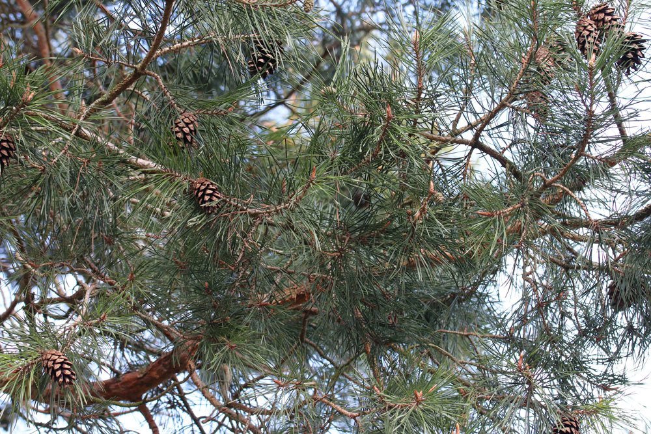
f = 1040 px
the pine cone at <632, 53> size along longest axis = 0.05 metres
the pine cone at <632, 53> camera distance = 1.22 metres
